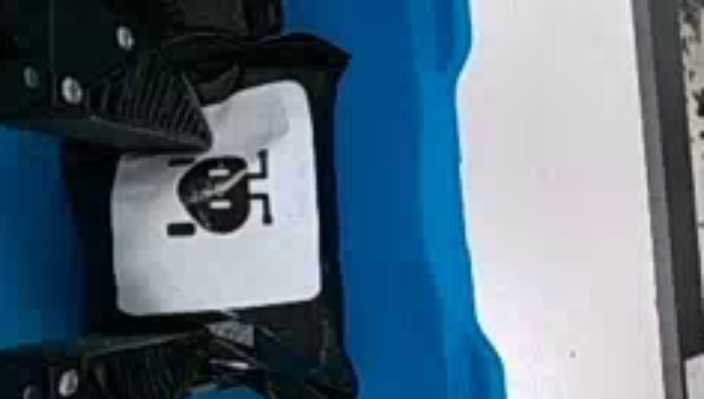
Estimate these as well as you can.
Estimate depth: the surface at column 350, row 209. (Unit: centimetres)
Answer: 20.1 centimetres.
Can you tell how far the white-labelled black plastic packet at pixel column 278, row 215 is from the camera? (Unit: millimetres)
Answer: 192 millimetres.
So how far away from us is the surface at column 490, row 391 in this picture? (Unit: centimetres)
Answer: 17.4 centimetres.
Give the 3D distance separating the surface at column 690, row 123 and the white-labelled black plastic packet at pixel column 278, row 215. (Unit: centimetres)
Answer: 168.2 centimetres.
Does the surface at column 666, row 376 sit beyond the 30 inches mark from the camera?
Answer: Yes.
